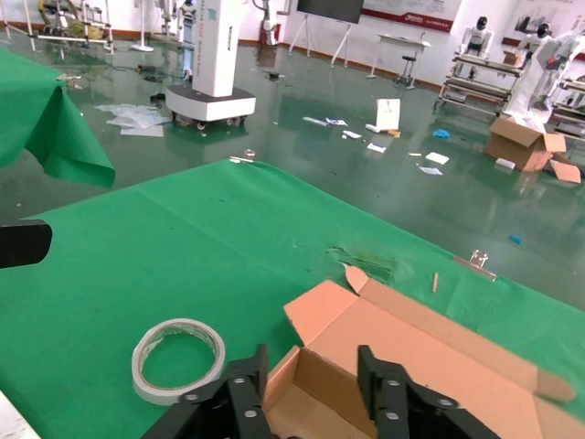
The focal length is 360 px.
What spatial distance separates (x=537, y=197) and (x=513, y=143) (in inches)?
26.66

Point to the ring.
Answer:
(178, 359)

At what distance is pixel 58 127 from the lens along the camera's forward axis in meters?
1.075

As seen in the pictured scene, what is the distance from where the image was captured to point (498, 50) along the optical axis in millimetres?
6409

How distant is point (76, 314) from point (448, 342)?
0.445 meters

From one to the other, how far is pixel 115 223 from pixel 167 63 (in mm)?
4956

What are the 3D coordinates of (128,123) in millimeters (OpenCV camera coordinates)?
(-1328, -789, 2846)

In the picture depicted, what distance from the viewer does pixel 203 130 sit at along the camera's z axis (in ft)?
10.019

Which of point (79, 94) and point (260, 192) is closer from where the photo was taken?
point (260, 192)

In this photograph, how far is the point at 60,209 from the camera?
0.544m

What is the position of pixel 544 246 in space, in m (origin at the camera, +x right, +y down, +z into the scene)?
(1.759, 0.174, 2.496)

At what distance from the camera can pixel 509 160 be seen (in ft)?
12.083

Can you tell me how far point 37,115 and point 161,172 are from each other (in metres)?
1.286

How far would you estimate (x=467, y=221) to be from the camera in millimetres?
2568

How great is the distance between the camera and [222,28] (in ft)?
8.702

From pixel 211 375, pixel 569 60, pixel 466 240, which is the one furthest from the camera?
pixel 569 60

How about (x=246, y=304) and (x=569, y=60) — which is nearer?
(x=246, y=304)

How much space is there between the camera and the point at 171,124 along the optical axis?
3006 mm
